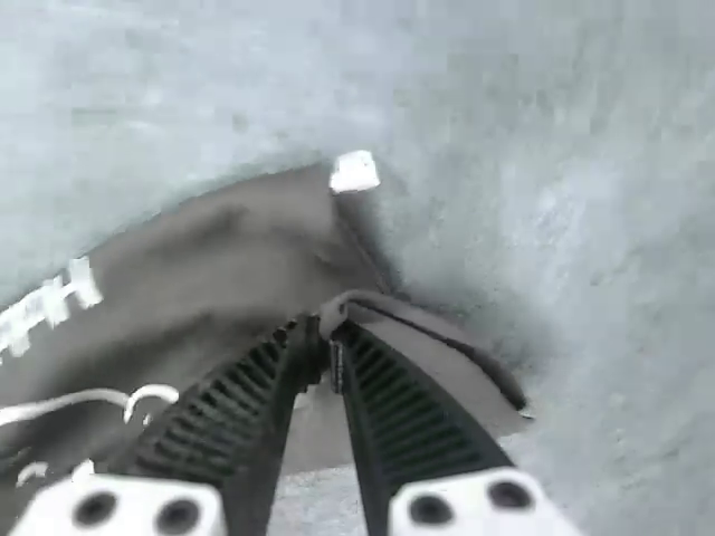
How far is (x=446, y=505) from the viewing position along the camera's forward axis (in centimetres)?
7.5

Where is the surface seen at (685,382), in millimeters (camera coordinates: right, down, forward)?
(129, 47, 197)

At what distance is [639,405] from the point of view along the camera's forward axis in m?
0.20

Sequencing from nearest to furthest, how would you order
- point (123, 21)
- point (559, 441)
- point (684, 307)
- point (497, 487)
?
point (497, 487) < point (123, 21) < point (684, 307) < point (559, 441)

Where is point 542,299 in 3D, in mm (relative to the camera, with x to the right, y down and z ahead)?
(70, 14, 188)

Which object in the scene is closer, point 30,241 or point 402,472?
point 402,472

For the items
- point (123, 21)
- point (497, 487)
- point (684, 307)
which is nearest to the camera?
point (497, 487)

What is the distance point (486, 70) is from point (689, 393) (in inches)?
5.87

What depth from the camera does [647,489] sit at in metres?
0.22

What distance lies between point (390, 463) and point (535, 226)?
11.6cm

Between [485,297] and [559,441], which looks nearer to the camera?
[485,297]

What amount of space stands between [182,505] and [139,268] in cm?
11.0

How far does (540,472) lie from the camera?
22.1 centimetres

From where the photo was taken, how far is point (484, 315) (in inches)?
7.56

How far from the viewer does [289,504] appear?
0.24 meters

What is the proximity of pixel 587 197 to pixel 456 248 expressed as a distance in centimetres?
4.6

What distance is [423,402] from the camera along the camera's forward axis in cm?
10.0

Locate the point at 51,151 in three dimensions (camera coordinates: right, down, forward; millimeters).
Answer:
(-105, -39, 179)

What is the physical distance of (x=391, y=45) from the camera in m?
0.16

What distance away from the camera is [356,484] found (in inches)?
9.13

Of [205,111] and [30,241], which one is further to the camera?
[30,241]

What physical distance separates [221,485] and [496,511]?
41 mm

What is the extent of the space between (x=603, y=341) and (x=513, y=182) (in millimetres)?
73
